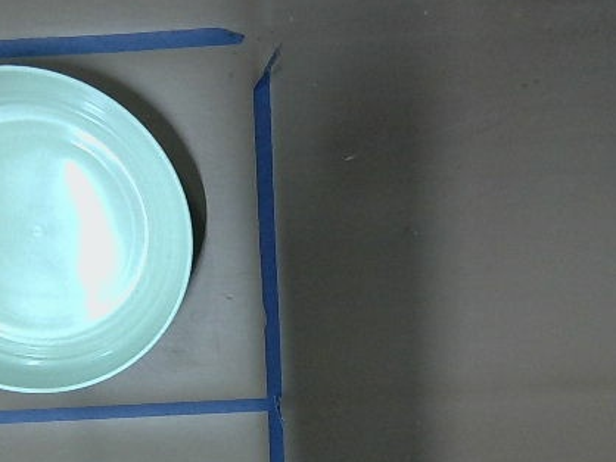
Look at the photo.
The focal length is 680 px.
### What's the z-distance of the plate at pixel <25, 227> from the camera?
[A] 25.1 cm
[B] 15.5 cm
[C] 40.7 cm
C

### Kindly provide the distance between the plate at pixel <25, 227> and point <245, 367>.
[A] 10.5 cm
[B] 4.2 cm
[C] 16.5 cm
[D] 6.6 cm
C

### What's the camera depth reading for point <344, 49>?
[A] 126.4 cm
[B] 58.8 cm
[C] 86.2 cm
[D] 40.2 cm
D

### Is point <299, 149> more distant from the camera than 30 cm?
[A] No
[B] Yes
B

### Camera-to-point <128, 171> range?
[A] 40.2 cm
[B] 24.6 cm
A

